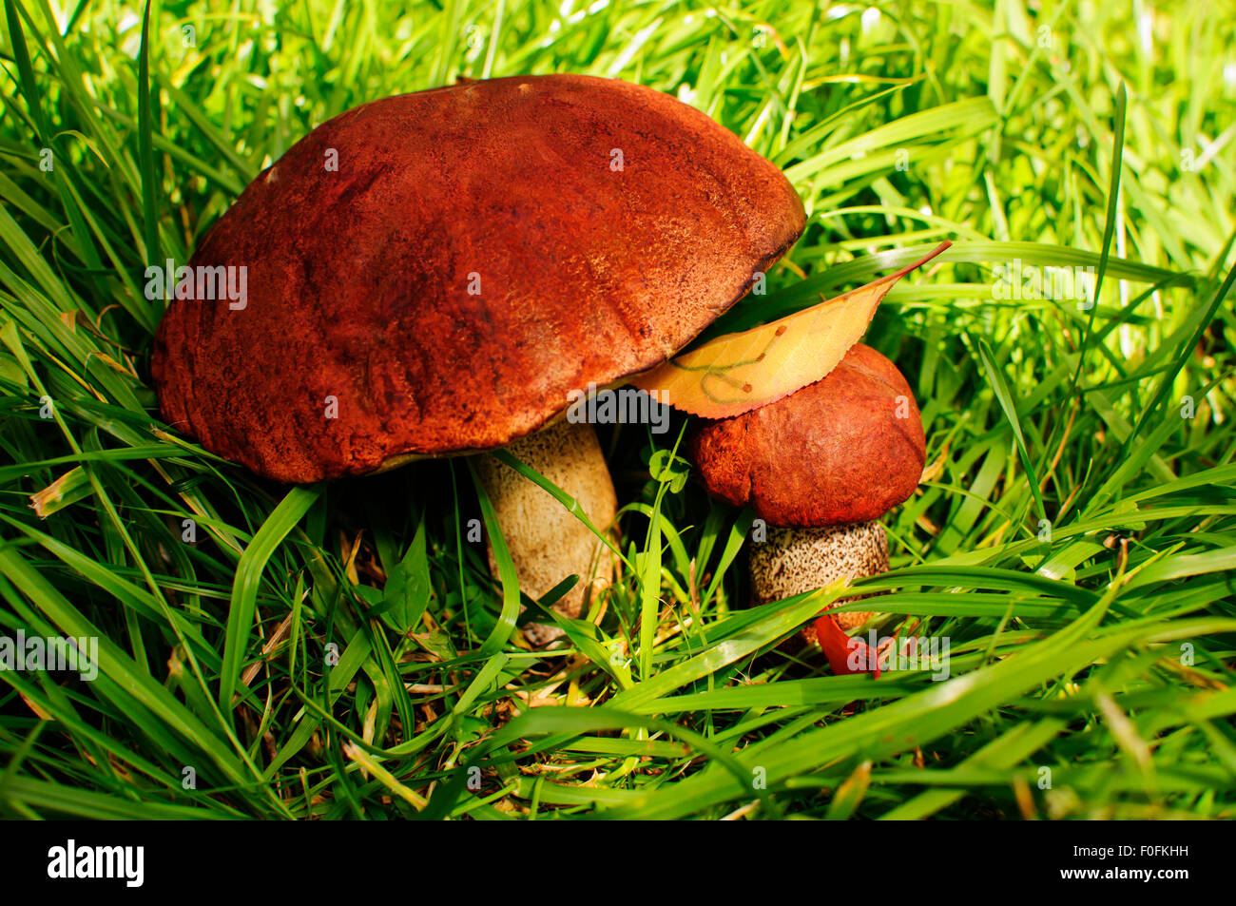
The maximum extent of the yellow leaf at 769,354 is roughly 6 centimeters.
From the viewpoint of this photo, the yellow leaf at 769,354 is 15 centimeters away.
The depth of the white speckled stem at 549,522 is 18 centimeters.
